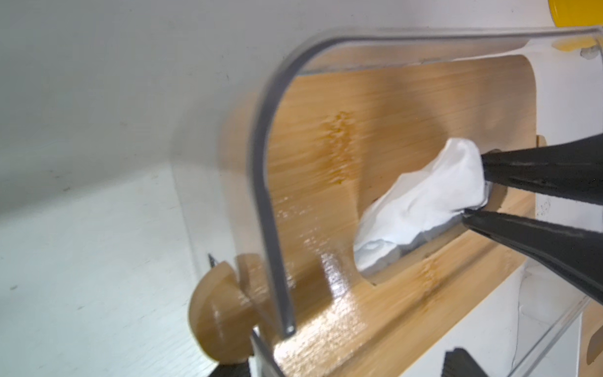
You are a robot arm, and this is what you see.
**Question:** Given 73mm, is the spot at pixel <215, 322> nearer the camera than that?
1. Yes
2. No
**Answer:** 2. No

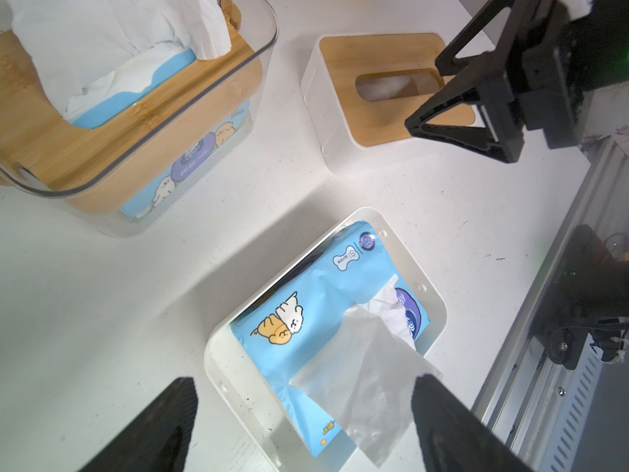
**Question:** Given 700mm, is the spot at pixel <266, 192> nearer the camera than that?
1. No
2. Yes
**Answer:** 2. Yes

